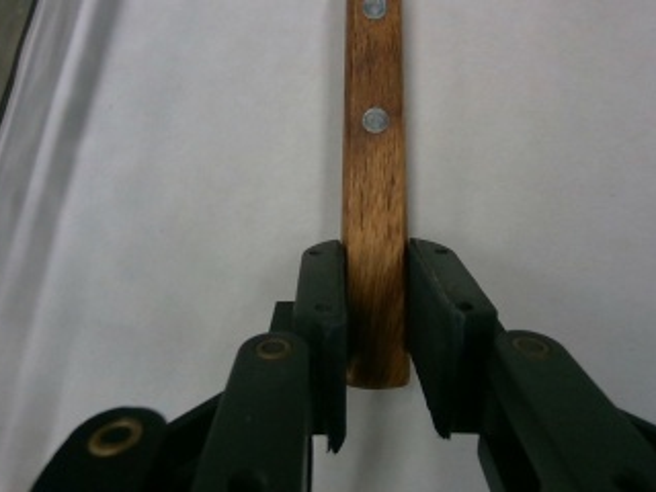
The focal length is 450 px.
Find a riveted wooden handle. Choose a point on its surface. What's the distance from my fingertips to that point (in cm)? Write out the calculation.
Where the fingertips would meet: at (376, 275), depth ≈ 11.4 cm
Riveted wooden handle: at (372, 210), depth ≈ 9.1 cm
Forward = object depth - fingertip depth = 9.1 - 11.4 = -2.3 cm
Right of the fingertips ≈ -0.3 cm
Down from the fingertips ≈ -1.5 cm
Total distance = sqrt(forward^2 + right^2 + down^2) = sqrt((-2.3)^2 + (-0.3)^2 + (-1.5)^2) = 2.8 cm
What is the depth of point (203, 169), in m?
0.118
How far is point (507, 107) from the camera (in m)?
0.112
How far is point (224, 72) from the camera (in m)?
0.119
